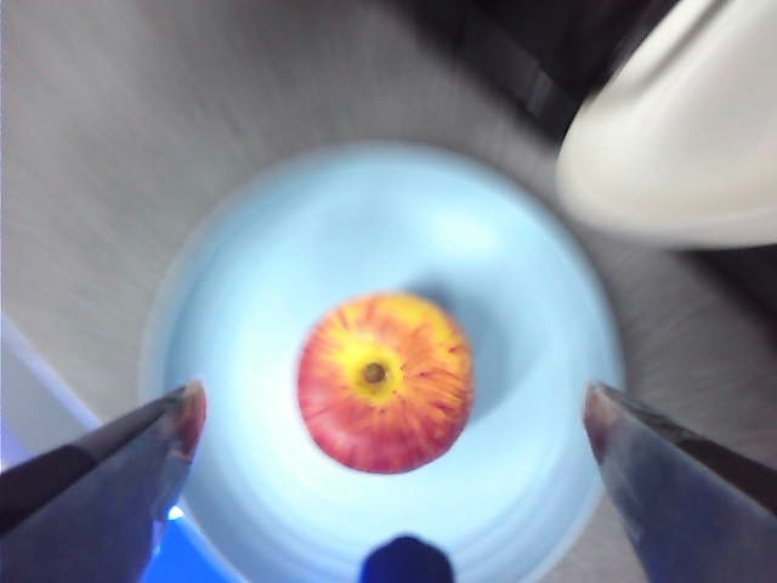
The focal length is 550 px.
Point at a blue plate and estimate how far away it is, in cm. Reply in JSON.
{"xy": [333, 227], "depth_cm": 25.1}
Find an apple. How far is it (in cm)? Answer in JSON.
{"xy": [384, 388], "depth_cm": 18.9}
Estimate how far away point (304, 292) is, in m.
0.25
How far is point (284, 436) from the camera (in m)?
0.25
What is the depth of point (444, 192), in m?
0.24
